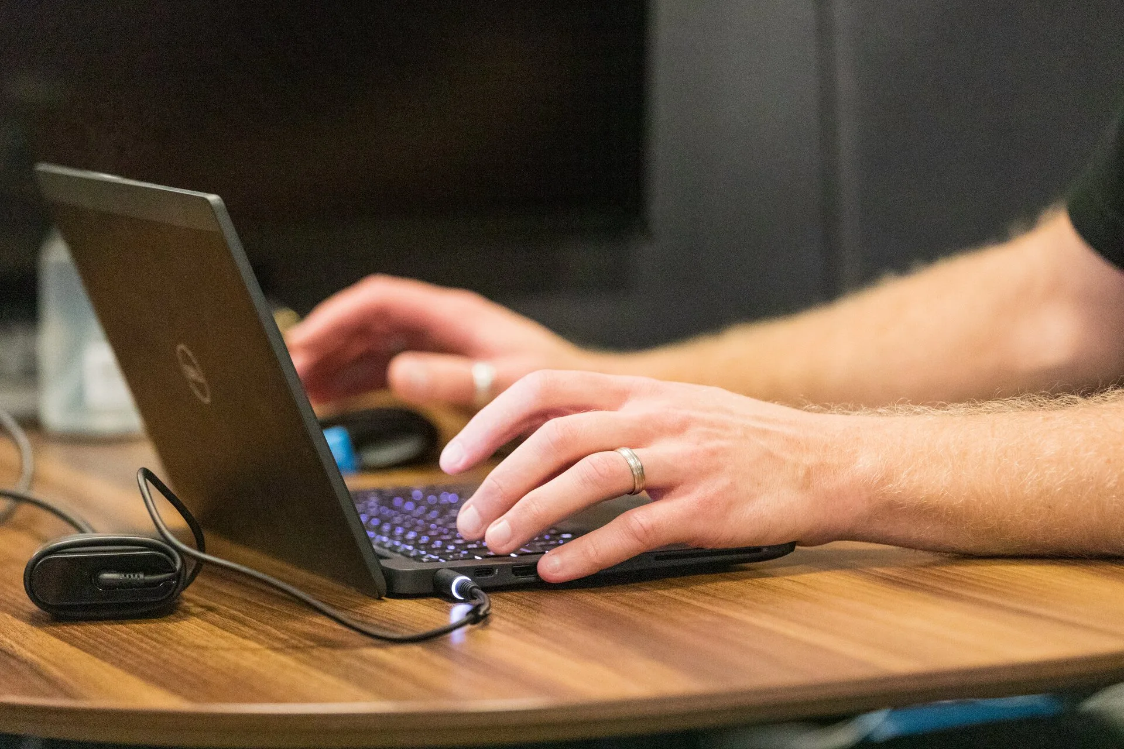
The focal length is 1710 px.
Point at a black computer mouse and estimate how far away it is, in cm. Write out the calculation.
Pixel: (387, 436)
Endpoints: (321, 426), (436, 443)
Size in pixels = √((436 − 321)² + (443 − 426)²) = 116 px
Physical size ≈ 7.7 cm
Distance from the camera = focal length × physical size ÷ size in pixels = 1710 × 7.7 ÷ 116 = 113.5 cm
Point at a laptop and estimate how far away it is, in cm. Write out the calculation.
Pixel: (267, 405)
Endpoints: (36, 169), (694, 568)
Size in pixels = √((694 − 36)² + (568 − 169)²) = 770 px
Physical size ≈ 33.8 cm
Distance from the camera = focal length × physical size ÷ size in pixels = 1710 × 33.8 ÷ 770 = 75.1 cm
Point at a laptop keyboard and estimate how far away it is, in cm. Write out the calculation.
Pixel: (431, 524)
Endpoints: (356, 508), (575, 537)
Size in pixels = √((575 − 356)² + (537 − 508)²) = 221 px
Physical size ≈ 10.7 cm
Distance from the camera = focal length × physical size ÷ size in pixels = 1710 × 10.7 ÷ 221 = 82.8 cm
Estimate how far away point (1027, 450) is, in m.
0.779
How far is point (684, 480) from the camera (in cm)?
72.8
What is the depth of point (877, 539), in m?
0.770
